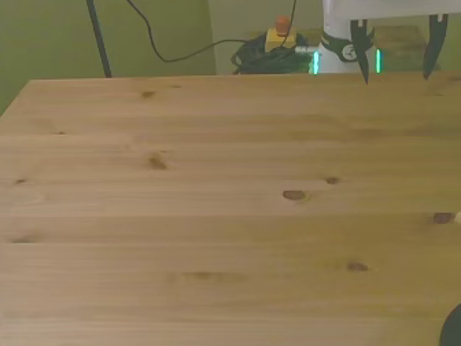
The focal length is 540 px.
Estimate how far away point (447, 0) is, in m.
0.717
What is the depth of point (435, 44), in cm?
75.2
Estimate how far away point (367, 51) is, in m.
0.756
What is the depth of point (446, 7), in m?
0.721
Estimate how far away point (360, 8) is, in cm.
72.2
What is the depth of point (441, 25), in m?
0.740
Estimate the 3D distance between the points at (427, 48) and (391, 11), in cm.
8.2
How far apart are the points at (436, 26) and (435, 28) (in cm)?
0.3
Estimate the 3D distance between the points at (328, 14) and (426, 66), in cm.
16.4
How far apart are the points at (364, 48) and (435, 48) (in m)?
0.099
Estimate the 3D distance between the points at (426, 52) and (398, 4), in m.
0.091
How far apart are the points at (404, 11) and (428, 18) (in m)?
0.043
